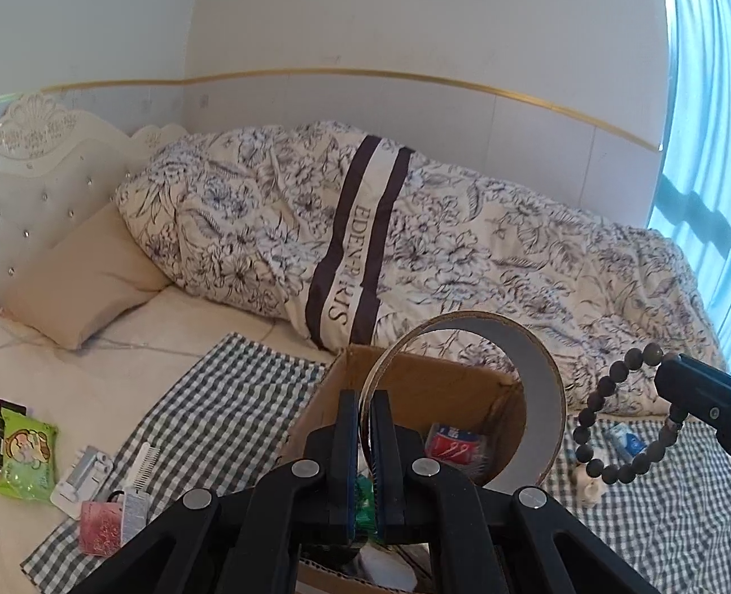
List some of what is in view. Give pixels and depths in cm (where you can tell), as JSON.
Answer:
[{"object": "tape ring", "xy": [535, 377]}, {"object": "cardboard box", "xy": [481, 383], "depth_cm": 38.8}, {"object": "checked cloth", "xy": [216, 394], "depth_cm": 48.1}, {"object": "bracelet", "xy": [589, 416]}, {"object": "pink pouch", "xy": [100, 527], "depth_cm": 24.2}, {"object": "white comb", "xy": [145, 462], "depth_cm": 35.1}]

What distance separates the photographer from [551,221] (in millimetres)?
754

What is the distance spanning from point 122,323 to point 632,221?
66.14 inches

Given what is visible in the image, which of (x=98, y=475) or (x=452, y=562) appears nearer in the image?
(x=452, y=562)

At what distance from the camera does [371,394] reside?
115 mm

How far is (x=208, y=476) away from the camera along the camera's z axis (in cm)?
35.8

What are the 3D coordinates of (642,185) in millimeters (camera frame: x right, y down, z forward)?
(1083, -451, 993)

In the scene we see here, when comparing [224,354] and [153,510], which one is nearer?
[153,510]

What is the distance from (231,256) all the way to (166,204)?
9.25 inches

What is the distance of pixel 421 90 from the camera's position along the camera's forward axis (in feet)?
3.56

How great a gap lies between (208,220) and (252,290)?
0.19 m

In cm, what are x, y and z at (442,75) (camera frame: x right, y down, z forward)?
(27.6, -79.5, 104.7)

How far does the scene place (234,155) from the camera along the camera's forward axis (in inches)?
30.95

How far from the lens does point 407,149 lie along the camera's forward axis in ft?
3.00

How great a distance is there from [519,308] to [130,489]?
0.71m

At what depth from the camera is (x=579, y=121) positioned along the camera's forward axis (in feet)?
3.20

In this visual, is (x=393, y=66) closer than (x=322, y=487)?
No

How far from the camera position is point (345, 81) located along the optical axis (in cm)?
112.6
